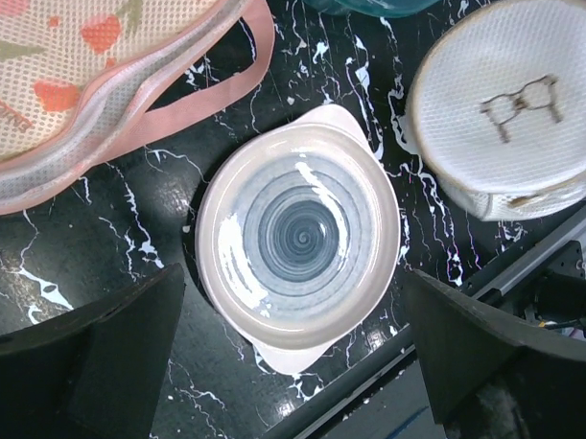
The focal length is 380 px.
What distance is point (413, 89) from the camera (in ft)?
1.05

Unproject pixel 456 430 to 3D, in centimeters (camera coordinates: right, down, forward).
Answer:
(4.4, 5.7, 9.8)

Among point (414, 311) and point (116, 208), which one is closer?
point (414, 311)

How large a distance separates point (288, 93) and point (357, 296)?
0.19m

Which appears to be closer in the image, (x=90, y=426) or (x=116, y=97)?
(x=90, y=426)

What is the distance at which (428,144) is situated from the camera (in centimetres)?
31.7

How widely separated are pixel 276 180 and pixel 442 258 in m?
0.22

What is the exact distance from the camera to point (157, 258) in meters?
0.28

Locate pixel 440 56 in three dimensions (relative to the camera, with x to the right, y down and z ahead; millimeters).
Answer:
(124, -137, 311)

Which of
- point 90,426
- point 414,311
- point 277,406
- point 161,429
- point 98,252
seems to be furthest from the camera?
point 277,406

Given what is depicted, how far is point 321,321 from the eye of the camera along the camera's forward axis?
330mm

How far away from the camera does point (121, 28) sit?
0.21 m

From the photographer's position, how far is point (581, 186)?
0.32 meters

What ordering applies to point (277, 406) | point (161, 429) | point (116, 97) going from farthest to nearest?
1. point (277, 406)
2. point (161, 429)
3. point (116, 97)

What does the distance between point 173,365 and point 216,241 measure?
4.08 inches

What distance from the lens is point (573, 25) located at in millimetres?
281

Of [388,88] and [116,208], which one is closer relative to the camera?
[116,208]

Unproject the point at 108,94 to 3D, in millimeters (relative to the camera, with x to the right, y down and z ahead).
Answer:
(-110, -75, 225)

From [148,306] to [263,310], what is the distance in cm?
20.0

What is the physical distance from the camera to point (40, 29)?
8.16 inches

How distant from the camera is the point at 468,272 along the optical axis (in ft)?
1.42

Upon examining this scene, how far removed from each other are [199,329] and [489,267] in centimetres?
35.2

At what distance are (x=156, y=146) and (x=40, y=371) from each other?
22.7 centimetres
